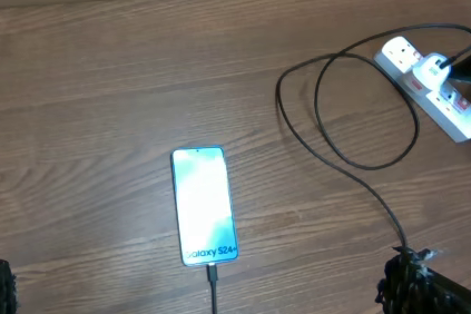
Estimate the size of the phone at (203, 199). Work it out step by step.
Real size ≈ 15.4 cm
Edges: (198, 149), (211, 261)
Size in pixels = √((211 - 198)² + (261 - 149)²) = 113 px
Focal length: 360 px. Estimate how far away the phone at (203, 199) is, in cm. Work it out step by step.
Depth = focal length × real size / size in pixels = 360 × 15.4 / 113 = 49.1 cm
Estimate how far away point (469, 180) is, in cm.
58.7
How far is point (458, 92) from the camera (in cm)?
60.1
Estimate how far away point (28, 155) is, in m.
0.48
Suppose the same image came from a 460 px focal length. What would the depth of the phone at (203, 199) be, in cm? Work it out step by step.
Depth = focal length × real size / size in pixels = 460 × 15.4 / 113 = 62.7 cm
